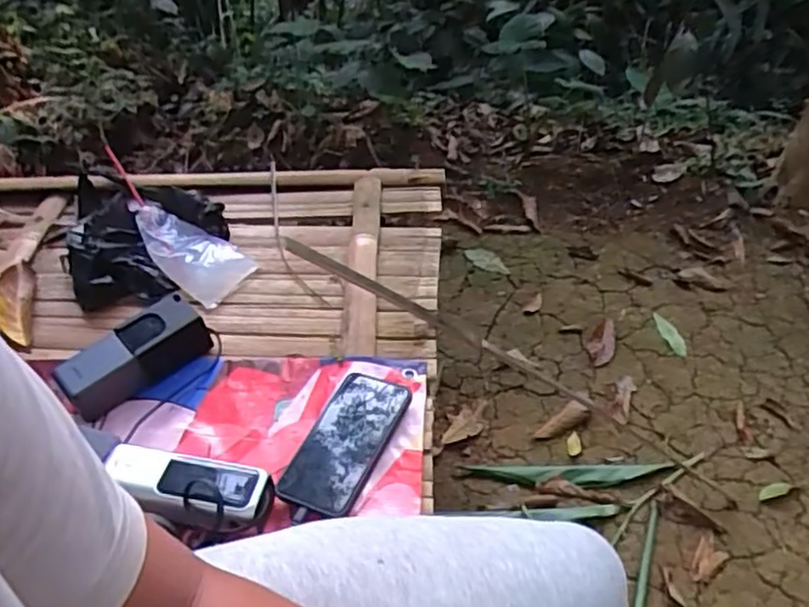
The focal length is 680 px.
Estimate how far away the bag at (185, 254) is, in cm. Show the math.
Edge pixels: (127, 203), (236, 289)
True size ≈ 18.1 cm
Size in pixels = √((236 − 127)² + (289 − 203)²) = 139 px
Depth = focal length × true size ÷ size in pixels = 680 × 18.1 ÷ 139 = 88.5 cm
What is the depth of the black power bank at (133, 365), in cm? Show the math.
Edge pixels: (66, 397), (201, 316)
True size ≈ 17.1 cm
Size in pixels = √((201 − 66)² + (397 − 316)²) = 157 px
Depth = focal length × true size ÷ size in pixels = 680 × 17.1 ÷ 157 = 74.1 cm
